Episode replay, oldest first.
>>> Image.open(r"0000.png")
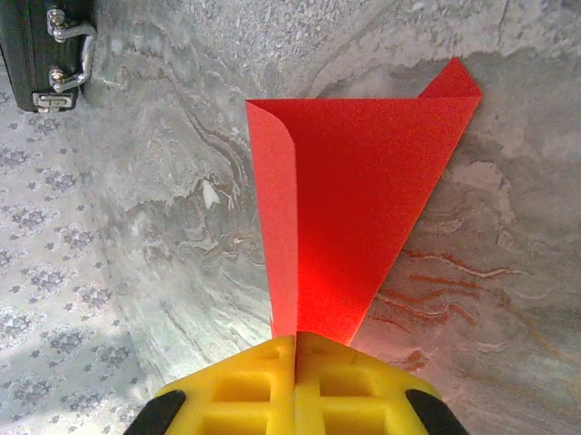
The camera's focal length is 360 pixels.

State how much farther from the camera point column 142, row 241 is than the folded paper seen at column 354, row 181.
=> 0.305 m
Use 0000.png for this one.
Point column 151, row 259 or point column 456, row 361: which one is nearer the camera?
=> point column 456, row 361
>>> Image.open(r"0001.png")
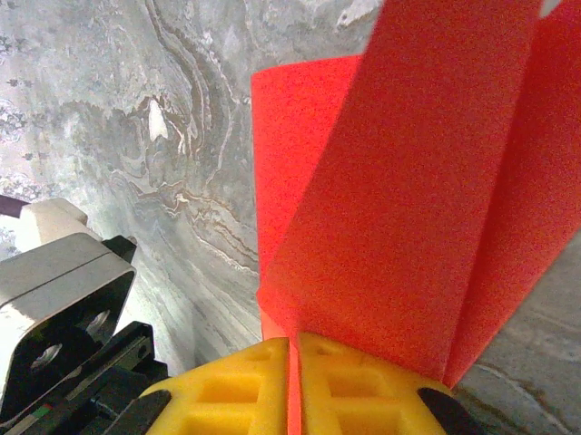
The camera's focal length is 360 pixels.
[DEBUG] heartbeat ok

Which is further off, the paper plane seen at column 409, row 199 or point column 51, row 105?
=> point column 51, row 105
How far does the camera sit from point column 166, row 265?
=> 0.179 m
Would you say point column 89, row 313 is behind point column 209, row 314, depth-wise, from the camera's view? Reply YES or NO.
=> NO
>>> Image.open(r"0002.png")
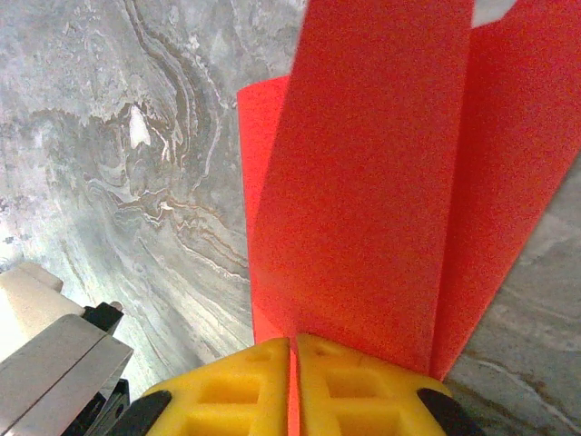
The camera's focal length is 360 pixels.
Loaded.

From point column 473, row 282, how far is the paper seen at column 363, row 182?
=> 0.026 m
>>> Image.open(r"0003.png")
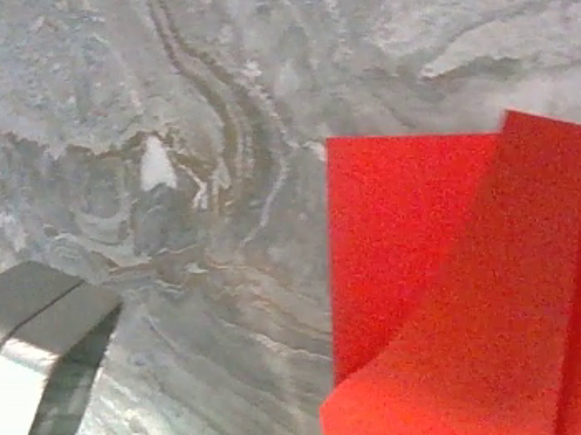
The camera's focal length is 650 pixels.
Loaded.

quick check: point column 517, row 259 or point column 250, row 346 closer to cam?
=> point column 517, row 259
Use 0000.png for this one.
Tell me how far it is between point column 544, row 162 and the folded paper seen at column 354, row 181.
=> 0.042 m
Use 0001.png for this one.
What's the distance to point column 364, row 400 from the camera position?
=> 0.061 m
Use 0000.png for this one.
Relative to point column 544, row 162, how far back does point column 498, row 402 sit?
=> 0.023 m
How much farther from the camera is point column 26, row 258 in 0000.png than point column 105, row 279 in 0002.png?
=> 0.382 m
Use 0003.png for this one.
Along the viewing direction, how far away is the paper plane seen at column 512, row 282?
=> 0.111 m
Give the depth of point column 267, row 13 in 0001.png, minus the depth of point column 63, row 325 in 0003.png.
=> -0.036 m
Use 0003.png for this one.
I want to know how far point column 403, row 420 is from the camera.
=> 0.132 m
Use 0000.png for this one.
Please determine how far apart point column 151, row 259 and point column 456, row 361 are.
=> 0.339 m
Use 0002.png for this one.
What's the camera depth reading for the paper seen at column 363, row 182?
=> 0.069 m
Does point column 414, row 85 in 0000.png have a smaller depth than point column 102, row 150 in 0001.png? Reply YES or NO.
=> YES
